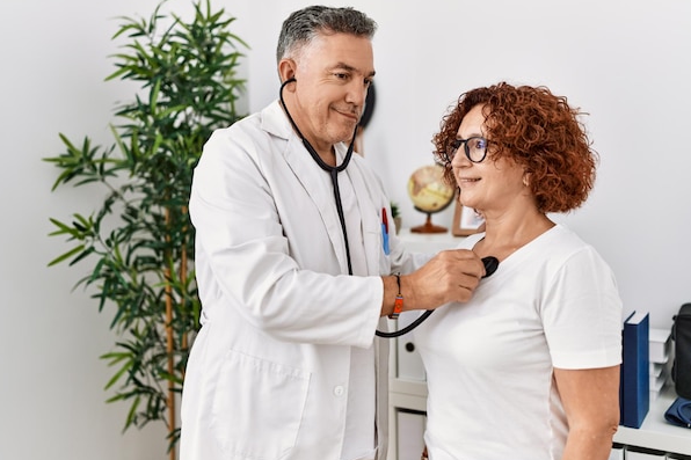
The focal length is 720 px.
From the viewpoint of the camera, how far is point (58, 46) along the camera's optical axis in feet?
7.80

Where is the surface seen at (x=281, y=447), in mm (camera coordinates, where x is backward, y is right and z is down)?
(-1436, -129, 435)

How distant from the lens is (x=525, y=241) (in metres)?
1.38

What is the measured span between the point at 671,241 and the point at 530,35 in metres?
0.78

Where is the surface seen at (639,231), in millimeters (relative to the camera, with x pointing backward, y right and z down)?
(-2159, 886, 3)

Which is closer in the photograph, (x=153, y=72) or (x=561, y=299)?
(x=561, y=299)

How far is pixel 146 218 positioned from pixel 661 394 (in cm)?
187

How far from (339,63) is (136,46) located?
3.74 ft

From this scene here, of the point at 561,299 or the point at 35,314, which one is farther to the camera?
the point at 35,314

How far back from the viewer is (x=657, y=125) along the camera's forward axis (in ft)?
6.92

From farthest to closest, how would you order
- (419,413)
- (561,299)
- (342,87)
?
1. (419,413)
2. (342,87)
3. (561,299)

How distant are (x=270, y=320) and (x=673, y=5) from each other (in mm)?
1544

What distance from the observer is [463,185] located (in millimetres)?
1433

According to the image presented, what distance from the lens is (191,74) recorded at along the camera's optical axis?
2.42 metres

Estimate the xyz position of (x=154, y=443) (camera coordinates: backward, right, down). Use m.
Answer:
(-2.88, -0.76, 0.86)

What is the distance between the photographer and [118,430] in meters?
2.70

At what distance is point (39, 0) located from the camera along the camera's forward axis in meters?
2.31

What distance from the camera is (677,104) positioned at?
2075 mm

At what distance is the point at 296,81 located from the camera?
1.57 metres

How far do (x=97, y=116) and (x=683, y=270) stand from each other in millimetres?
1991

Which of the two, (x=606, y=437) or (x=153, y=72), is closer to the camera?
(x=606, y=437)

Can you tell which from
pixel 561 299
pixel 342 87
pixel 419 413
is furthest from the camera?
pixel 419 413

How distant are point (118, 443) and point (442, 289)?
1.86 meters
